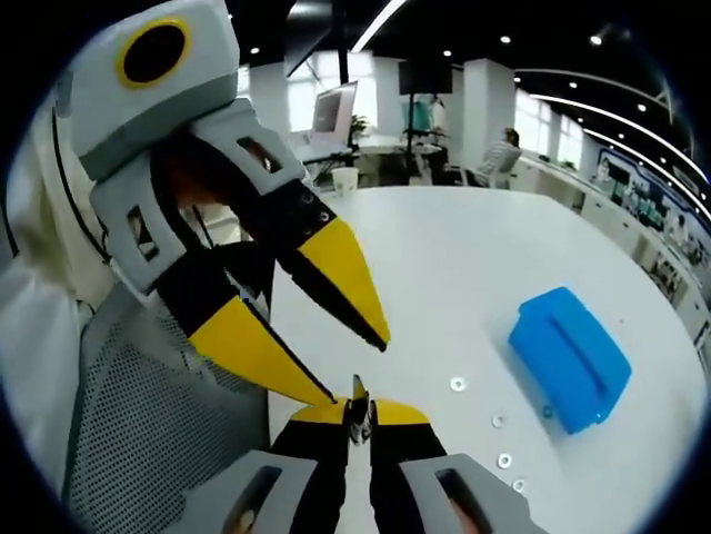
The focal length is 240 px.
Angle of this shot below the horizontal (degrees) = 35°
